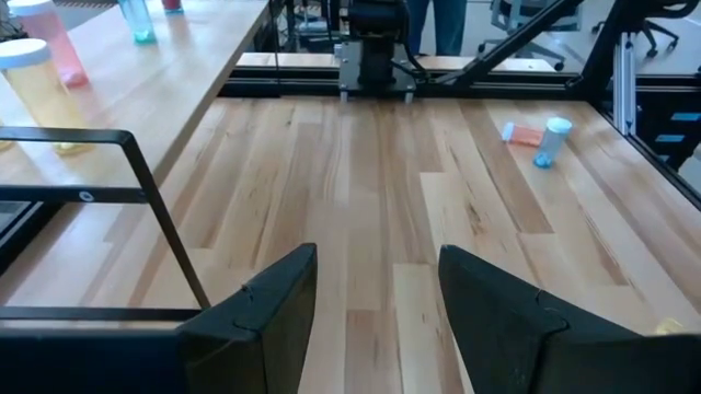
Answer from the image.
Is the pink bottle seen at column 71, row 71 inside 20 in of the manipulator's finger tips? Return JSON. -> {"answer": true}
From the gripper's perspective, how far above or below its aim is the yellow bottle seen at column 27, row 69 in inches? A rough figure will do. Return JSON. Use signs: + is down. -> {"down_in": -2}
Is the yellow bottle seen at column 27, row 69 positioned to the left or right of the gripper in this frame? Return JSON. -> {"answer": "left"}
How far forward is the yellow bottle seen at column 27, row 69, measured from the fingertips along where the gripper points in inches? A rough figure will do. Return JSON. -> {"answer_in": 4}
